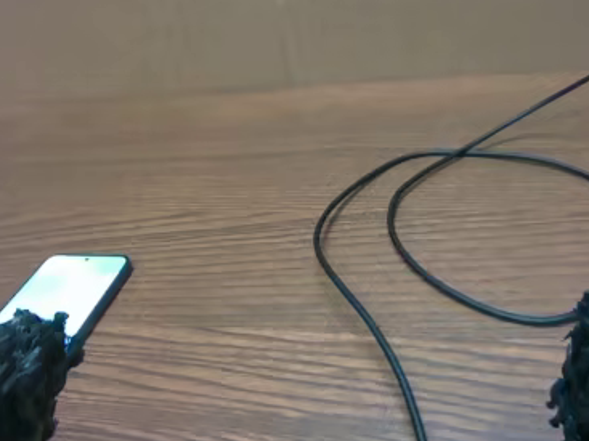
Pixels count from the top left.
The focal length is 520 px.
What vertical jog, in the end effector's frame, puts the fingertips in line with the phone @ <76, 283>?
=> Down 6.8in.
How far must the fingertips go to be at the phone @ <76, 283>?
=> 13.3in.
